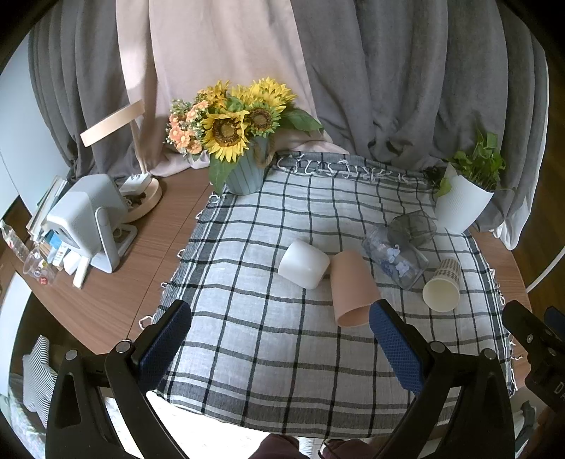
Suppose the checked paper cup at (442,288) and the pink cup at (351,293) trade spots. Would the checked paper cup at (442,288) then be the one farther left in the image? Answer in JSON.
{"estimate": "yes"}
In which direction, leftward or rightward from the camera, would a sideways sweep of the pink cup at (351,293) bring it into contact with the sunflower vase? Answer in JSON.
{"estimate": "leftward"}
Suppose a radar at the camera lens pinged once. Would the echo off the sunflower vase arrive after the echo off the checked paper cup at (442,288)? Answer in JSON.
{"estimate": "yes"}
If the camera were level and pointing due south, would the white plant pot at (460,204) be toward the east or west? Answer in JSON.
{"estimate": "west"}
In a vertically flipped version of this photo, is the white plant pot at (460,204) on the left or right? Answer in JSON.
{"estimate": "right"}
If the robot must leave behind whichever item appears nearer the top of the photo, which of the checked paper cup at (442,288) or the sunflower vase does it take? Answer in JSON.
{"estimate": "the checked paper cup"}
